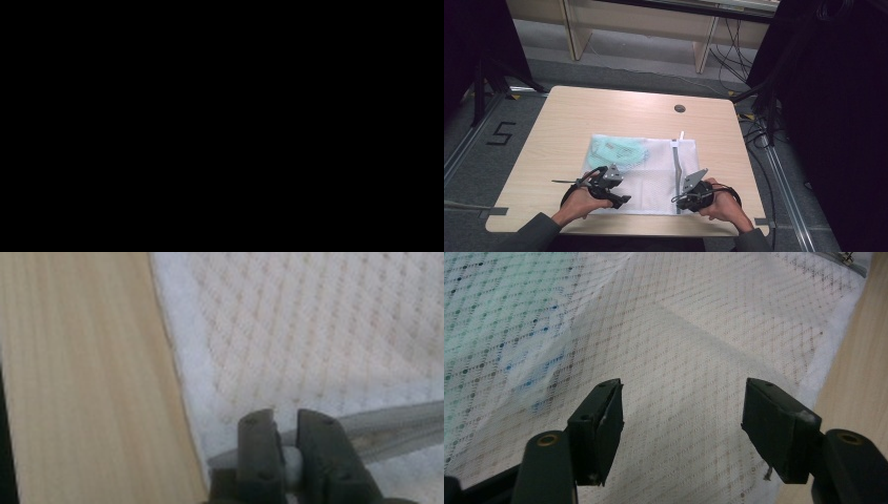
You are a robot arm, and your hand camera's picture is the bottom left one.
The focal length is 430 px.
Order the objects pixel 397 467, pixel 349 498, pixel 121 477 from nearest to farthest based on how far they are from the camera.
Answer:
pixel 349 498, pixel 397 467, pixel 121 477

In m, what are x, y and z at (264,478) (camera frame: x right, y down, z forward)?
(0.008, 0.018, 0.074)

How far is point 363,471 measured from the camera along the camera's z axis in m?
0.074

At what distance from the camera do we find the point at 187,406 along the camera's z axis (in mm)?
137

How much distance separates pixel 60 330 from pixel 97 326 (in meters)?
0.013

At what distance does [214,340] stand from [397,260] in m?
0.066

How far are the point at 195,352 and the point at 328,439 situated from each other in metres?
0.068

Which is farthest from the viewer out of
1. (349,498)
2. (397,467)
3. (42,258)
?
(42,258)

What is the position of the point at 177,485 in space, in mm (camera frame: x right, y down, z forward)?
(-13, 33, 130)

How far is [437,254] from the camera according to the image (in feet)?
0.469

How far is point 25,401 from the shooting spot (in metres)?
0.143

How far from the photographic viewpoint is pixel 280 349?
139mm

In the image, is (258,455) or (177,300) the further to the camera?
(177,300)

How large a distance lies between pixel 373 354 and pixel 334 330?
1.5 cm

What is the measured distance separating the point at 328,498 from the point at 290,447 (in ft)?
0.072

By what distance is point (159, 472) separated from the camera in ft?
0.432

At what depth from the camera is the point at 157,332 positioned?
0.145 meters

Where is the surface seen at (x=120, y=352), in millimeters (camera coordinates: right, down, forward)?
(-33, -8, 145)

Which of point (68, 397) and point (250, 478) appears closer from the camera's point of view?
point (250, 478)

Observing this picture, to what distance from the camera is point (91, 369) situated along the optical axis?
144 mm

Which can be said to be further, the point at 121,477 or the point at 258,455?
the point at 121,477

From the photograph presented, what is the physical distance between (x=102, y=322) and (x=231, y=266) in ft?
0.154

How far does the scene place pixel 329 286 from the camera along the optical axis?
0.144 m
